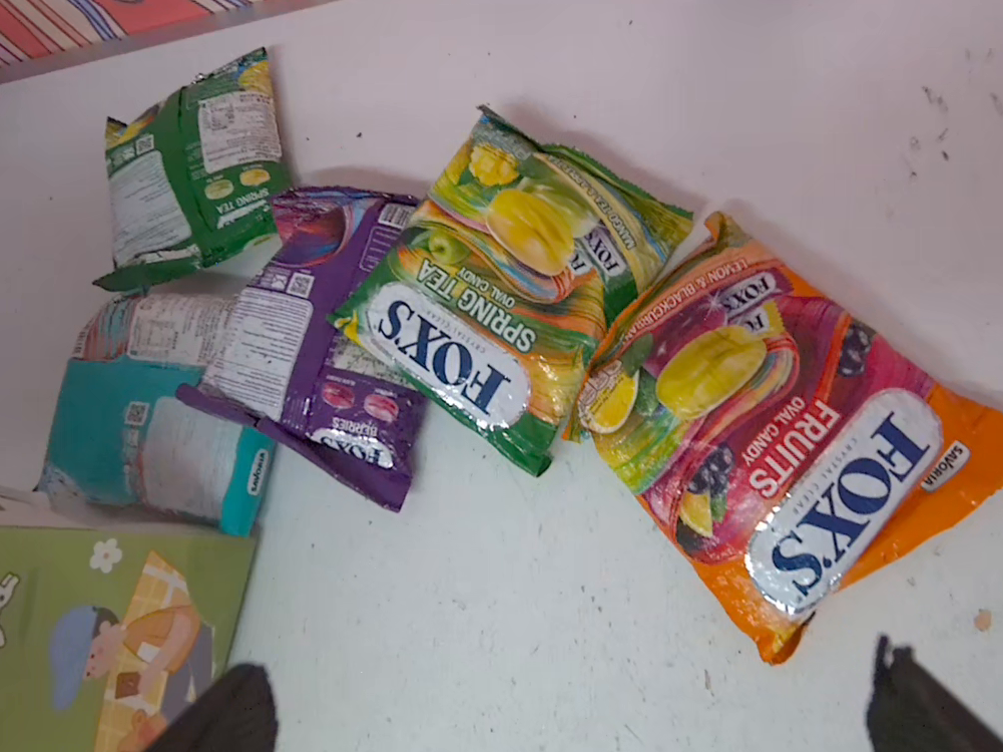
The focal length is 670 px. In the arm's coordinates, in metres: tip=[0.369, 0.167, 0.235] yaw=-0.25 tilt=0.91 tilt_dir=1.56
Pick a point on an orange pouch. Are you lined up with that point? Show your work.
Orange pouch: at (796, 452)
Spot straight below the gripper: (719, 655)
Gap right in the image ≈ 0.040 m
Gap up in the image ≈ 0.071 m
Image right, in the arm's axes = (cos(yaw), sin(yaw)) = (cos(-0.25), sin(-0.25)) = (0.969, -0.247)
Image up, in the arm's axes = (-sin(yaw), cos(yaw)) = (0.247, 0.969)
Move = gap right * image right + gap up * image up = 0.040 * (0.969, -0.247) + 0.071 * (0.247, 0.969) = (0.056, 0.059) m
Goal = tip + move = (0.369, 0.167) + (0.056, 0.059) = (0.425, 0.226) m
Distance to move = sqrt(0.056^2 + 0.059^2) = 0.081 m
Lined up (within 0.02 m)? 0.081 >= 0.02, so no
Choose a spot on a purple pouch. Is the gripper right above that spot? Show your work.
Purple pouch: at (289, 373)
Spot straight below the gripper: (719, 655)
Gap right in the image ≈ -0.209 m
Gap up in the image ≈ 0.122 m
Image right, in the arm's axes = (cos(yaw), sin(yaw)) = (cos(-0.25), sin(-0.25)) = (0.969, -0.247)
Image up, in the arm's axes = (-sin(yaw), cos(yaw)) = (0.247, 0.969)
Move = gap right * image right + gap up * image up = -0.209 * (0.969, -0.247) + 0.122 * (0.247, 0.969) = (-0.172, 0.170) m
Goal = tip + move = (0.369, 0.167) + (-0.172, 0.170) = (0.197, 0.337) m
Distance to move = sqrt((-0.172)^2 + 0.170^2) = 0.242 m
Lined up (within 0.02 m)? 0.242 >= 0.02, so no
